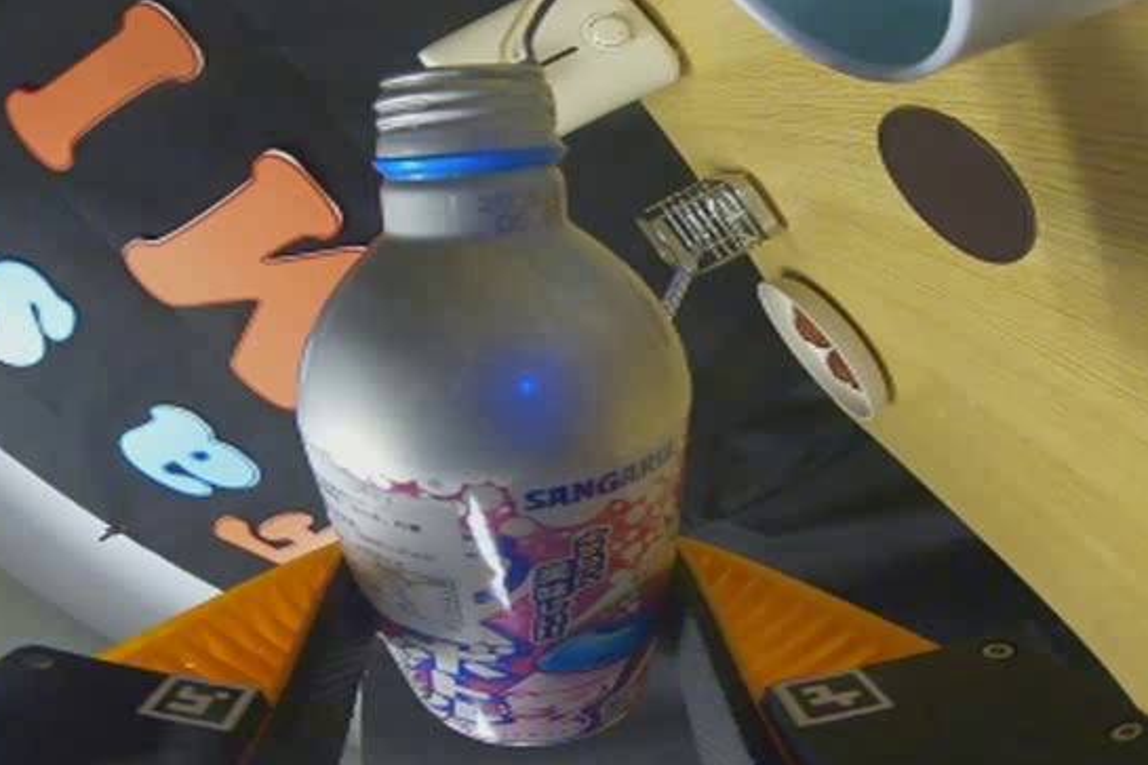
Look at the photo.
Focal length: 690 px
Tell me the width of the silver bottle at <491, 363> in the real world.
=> Approx. 5.8 cm
